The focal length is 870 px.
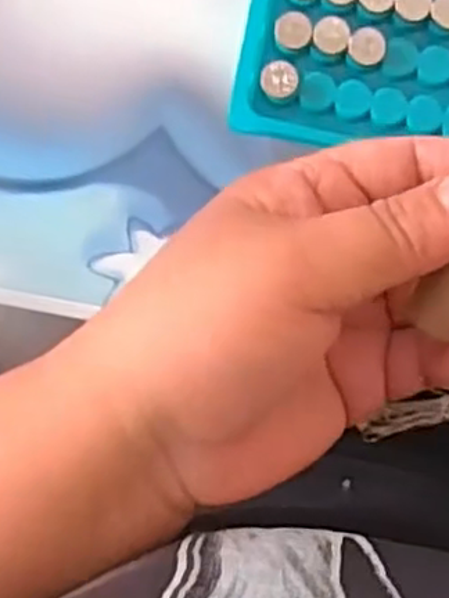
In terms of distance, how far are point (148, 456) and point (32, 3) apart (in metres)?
0.17

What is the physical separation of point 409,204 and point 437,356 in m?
0.05

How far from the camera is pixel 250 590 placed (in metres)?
0.20

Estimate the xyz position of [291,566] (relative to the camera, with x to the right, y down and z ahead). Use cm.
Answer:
(1.7, 6.6, 21.4)

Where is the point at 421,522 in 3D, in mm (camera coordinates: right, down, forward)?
(70, 79, 309)

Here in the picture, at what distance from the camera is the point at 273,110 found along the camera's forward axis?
278 millimetres

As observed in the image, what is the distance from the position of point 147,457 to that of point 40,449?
0.03 m

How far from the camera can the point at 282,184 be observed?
233 millimetres

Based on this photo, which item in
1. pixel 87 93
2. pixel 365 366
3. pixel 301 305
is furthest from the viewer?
pixel 87 93

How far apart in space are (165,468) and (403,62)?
14.8 cm

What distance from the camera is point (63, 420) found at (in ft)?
0.69

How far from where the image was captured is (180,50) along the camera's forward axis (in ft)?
0.96

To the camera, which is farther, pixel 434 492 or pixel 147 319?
pixel 434 492

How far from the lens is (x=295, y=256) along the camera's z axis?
0.665 feet

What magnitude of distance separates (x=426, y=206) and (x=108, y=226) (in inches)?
4.82

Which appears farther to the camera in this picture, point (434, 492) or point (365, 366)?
point (434, 492)

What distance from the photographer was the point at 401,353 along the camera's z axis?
250 millimetres

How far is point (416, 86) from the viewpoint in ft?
0.91

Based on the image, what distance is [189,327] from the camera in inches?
8.10

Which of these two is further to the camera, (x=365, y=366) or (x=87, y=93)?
(x=87, y=93)

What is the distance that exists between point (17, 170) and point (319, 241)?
0.440ft

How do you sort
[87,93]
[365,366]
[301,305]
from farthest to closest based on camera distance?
[87,93]
[365,366]
[301,305]

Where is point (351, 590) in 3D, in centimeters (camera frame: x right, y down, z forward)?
(3.1, 7.1, 21.3)
